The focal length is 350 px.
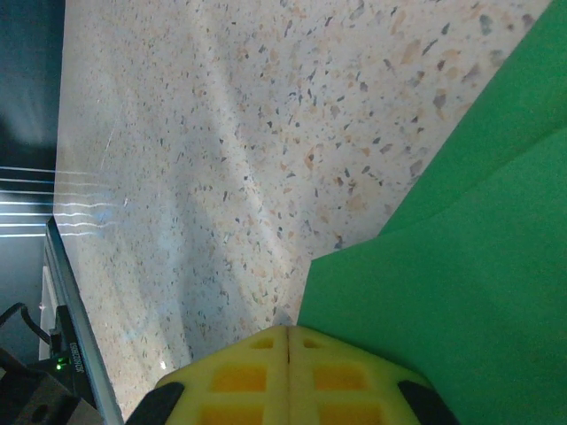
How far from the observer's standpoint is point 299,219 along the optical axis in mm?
102

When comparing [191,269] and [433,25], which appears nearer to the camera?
[433,25]

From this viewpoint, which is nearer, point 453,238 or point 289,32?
point 453,238

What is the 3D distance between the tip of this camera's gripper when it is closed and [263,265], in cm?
3.0

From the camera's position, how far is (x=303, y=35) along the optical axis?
10.1 centimetres

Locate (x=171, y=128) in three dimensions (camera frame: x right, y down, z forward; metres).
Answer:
(-0.057, -0.044, 0.175)

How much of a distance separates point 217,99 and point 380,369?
0.12 meters

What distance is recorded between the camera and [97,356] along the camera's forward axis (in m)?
0.30

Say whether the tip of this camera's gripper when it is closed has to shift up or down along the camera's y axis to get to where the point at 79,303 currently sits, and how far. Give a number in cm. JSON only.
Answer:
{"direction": "down", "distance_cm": 6.2}

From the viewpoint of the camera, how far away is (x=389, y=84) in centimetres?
7.9

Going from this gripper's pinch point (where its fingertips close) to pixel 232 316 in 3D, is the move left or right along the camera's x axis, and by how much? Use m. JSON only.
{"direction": "left", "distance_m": 0.021}

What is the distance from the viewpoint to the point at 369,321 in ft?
0.26

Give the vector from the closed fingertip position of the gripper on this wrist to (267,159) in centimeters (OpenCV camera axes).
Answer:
(-0.7, -5.3, 2.1)

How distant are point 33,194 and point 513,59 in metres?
0.65

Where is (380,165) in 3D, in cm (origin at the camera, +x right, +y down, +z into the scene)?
(2.2, -1.2, 8.1)

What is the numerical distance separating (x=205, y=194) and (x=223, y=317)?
0.05 metres

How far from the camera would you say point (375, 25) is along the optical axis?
8.2cm

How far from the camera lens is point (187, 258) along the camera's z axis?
0.16 meters

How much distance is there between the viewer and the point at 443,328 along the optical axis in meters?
0.07

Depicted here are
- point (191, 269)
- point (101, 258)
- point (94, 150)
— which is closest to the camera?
point (191, 269)

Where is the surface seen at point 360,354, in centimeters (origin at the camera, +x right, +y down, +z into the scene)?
(1.6, 2.9, 7.3)

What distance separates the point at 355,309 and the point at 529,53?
5.9 centimetres

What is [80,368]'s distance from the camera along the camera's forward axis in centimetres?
33.6

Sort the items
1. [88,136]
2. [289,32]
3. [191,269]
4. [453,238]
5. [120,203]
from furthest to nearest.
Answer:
1. [88,136]
2. [120,203]
3. [191,269]
4. [289,32]
5. [453,238]

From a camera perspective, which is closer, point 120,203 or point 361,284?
point 361,284

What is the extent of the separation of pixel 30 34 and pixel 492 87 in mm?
608

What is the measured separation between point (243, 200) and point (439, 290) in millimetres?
77
